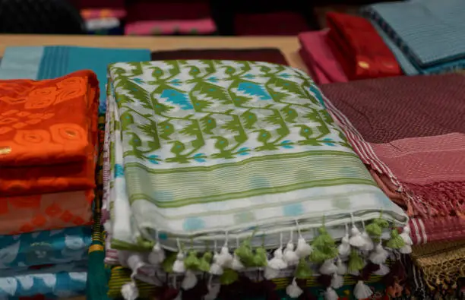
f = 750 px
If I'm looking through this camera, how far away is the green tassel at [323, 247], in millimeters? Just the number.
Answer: 823
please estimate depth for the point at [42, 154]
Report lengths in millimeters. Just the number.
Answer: 833
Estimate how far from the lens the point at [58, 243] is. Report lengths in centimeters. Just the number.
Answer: 88.2
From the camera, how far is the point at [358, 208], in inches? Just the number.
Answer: 33.0
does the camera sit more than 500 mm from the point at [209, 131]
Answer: yes
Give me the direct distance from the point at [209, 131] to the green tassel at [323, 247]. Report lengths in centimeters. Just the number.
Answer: 20.5
